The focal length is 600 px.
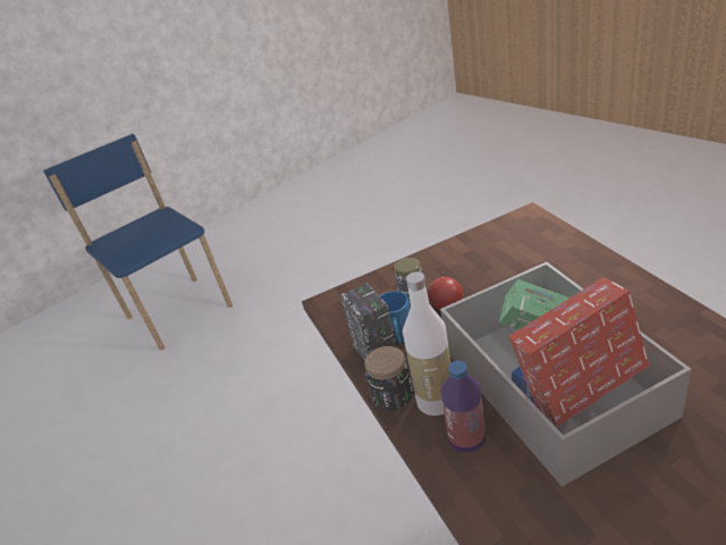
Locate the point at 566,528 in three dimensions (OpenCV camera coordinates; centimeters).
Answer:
(31.3, 39.3, 90.0)

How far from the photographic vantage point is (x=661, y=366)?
100.4cm

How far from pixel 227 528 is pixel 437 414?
4.081ft

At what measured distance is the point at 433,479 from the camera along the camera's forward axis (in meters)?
1.02

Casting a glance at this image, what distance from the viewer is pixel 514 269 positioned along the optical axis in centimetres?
144.0

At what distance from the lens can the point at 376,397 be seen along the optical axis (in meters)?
1.15

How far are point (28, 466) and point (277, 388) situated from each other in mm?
1005

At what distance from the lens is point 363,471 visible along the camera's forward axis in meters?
2.12

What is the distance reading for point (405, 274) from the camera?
50.52 inches

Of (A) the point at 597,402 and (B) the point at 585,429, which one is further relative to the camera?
(A) the point at 597,402

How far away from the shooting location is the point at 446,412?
3.314 ft

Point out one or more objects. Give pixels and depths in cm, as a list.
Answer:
- bottle [463, 409]: 98.0 cm
- box [581, 350]: 91.2 cm

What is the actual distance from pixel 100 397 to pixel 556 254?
2.14m

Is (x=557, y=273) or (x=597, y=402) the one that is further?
(x=557, y=273)

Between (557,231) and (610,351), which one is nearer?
(610,351)

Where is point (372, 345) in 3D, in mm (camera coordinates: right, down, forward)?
(20, 149, 1218)

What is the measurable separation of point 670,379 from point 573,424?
0.625ft

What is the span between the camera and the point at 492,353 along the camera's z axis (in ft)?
4.01
